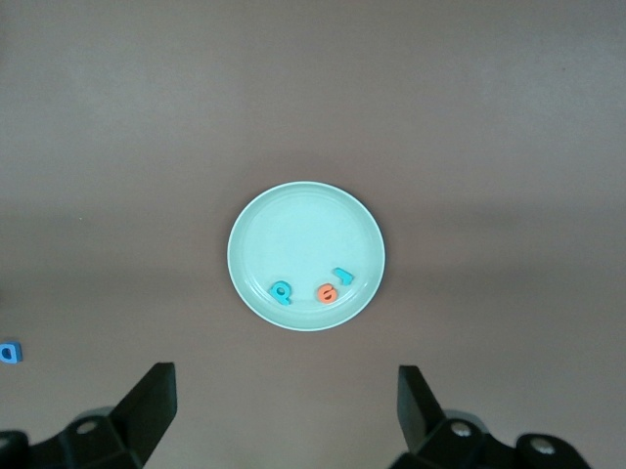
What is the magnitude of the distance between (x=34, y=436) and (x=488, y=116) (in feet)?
2.637

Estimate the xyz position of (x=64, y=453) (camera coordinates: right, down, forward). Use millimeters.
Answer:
(-65, 56, 96)

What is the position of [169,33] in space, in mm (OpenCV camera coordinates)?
(-169, -236, 436)

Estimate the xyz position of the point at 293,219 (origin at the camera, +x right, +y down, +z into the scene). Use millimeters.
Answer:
(-27, -21, 483)

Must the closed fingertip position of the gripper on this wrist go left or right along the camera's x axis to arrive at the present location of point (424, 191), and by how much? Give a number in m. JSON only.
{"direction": "right", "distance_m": 0.148}

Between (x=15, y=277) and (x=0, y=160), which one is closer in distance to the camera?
(x=0, y=160)

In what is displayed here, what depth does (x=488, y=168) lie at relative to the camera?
464 mm

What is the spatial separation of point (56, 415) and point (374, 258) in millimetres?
545

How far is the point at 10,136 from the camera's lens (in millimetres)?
472

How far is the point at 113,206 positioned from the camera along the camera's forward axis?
491 mm

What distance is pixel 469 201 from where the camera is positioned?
0.474 meters

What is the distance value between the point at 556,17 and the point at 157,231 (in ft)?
1.771

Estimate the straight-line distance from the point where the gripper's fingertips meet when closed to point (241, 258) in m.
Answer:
0.339

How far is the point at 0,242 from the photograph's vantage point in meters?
0.509

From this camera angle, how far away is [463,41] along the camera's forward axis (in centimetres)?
42.9

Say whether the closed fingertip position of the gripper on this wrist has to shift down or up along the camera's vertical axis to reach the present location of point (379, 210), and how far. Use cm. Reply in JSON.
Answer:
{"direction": "up", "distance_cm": 9.2}

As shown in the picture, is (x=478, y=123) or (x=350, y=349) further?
(x=350, y=349)

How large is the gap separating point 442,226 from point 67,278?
513 millimetres

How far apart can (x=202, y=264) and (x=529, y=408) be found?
51.2 cm

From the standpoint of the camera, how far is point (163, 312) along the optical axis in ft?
1.732

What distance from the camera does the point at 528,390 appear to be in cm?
53.9

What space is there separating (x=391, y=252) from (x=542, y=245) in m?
0.194

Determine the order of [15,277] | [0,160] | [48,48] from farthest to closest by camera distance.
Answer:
[15,277] → [0,160] → [48,48]

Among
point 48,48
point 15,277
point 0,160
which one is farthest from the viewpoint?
point 15,277

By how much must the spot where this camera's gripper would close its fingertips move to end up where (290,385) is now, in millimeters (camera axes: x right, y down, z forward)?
(-25, 159, 388)

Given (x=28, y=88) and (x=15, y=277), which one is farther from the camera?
(x=15, y=277)

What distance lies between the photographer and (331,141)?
0.461 metres
